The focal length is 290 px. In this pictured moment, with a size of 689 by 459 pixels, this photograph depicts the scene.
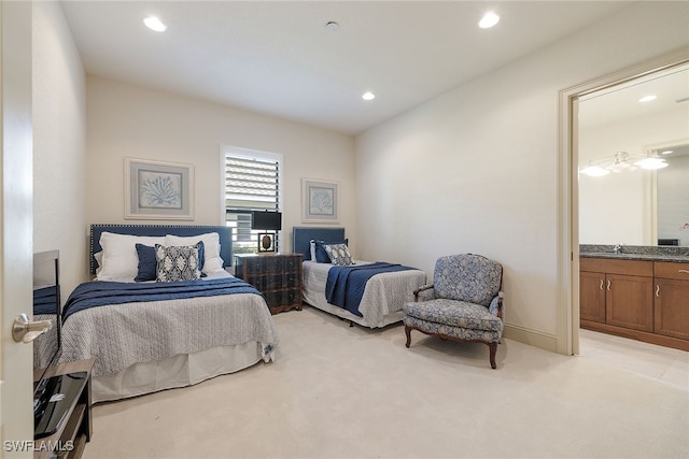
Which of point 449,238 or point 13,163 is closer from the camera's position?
point 13,163

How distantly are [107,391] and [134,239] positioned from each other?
5.94 feet

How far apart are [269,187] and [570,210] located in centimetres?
385

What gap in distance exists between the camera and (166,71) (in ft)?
10.8

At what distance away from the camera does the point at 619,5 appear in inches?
90.5

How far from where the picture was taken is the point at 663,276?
115 inches

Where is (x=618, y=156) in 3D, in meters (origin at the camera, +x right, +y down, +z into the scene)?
(3.71, -0.99, 3.95)

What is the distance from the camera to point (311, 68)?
10.5ft

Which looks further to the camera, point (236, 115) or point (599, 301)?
point (236, 115)

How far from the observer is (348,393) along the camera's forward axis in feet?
6.75

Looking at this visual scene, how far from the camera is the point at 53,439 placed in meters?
1.08

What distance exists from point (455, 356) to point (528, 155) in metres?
2.11

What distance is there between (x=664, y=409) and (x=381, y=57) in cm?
358

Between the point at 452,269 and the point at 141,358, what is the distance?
2.92 meters

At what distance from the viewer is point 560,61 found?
271cm

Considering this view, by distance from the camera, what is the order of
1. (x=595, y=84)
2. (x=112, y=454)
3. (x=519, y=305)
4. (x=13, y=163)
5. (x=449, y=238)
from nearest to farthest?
(x=13, y=163)
(x=112, y=454)
(x=595, y=84)
(x=519, y=305)
(x=449, y=238)

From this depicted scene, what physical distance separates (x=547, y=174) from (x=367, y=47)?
2.13 m

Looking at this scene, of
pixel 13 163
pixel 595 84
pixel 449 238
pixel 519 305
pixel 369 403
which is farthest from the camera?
pixel 449 238

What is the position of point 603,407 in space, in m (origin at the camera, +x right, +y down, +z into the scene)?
(1.68, 1.16, 1.89)

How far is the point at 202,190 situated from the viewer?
405 centimetres

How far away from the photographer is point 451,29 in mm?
2590

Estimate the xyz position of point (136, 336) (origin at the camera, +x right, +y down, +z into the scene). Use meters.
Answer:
(-1.43, 0.74, 2.00)

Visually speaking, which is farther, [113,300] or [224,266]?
[224,266]
